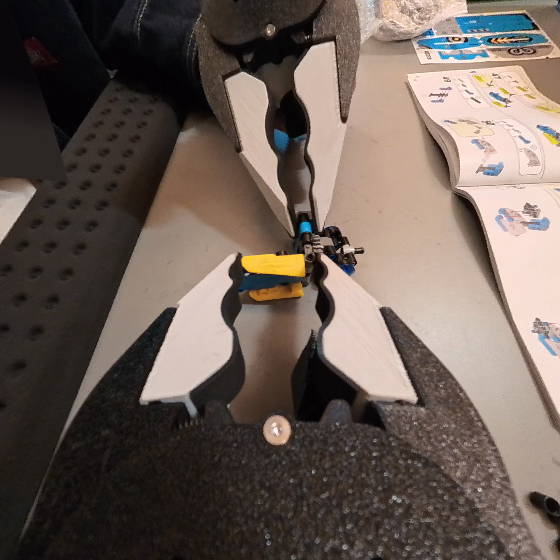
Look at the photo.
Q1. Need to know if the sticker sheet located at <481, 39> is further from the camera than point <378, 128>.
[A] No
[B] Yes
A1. B

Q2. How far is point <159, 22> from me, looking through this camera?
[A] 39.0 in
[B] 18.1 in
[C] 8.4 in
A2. C

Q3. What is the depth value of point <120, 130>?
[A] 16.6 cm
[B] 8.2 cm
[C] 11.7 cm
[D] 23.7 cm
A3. D

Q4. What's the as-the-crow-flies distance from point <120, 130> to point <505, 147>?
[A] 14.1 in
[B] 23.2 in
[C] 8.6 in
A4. A

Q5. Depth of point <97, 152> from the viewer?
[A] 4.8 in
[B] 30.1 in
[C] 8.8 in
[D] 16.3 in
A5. C

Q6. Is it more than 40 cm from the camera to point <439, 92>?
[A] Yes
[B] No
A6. B

